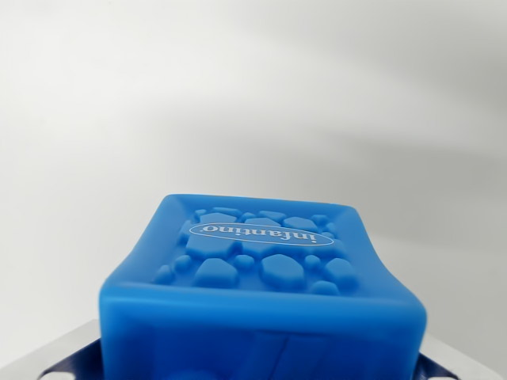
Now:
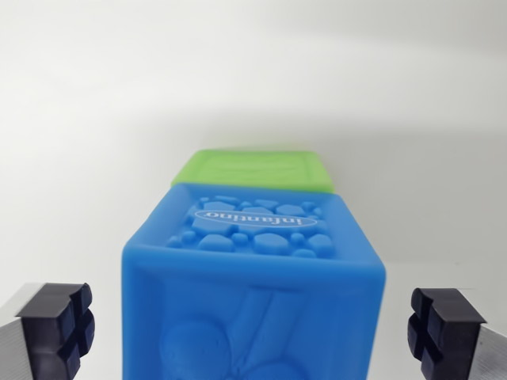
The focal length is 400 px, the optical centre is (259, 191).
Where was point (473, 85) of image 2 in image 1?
out of view
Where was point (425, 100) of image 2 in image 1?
out of view
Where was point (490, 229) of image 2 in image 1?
out of view
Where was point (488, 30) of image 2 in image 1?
out of view
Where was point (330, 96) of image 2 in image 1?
out of view
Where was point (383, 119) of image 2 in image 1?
out of view
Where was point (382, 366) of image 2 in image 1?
out of view
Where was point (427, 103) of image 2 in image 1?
out of view
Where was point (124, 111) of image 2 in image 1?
out of view
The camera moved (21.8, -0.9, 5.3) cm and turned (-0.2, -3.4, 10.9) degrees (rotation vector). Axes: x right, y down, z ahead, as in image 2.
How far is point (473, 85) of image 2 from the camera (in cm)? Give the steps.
Match in image 1: out of view, so can't triangulate
Depth ~ 16.6 cm
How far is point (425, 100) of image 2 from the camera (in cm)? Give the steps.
Match in image 1: out of view, so can't triangulate
Depth ~ 16.8 cm
